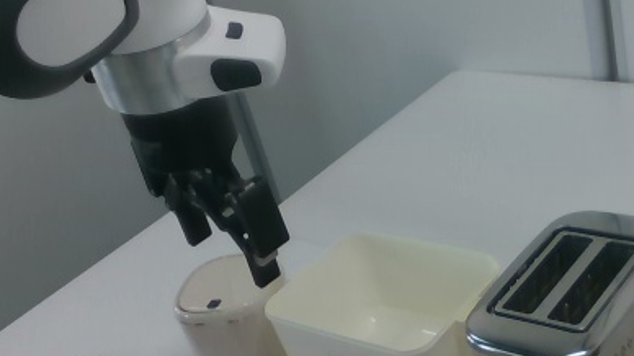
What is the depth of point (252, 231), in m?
0.72
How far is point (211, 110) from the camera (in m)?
0.70
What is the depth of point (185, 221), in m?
0.82
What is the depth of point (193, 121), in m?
0.69
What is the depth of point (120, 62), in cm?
64.5
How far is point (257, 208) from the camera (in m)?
0.72
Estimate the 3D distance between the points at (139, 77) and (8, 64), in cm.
10.7
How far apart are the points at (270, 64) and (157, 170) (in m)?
0.12
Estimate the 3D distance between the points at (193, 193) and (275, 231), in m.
0.07
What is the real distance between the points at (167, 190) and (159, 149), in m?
0.09
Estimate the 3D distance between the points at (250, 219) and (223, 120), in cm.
7.4
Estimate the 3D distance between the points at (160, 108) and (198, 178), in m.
0.08
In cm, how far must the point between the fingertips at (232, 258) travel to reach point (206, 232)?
4.4
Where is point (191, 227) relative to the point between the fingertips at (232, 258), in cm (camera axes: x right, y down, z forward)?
-3.7, -2.6, 1.3
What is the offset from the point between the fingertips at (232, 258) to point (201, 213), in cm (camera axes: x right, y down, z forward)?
-2.9, -3.8, 1.5
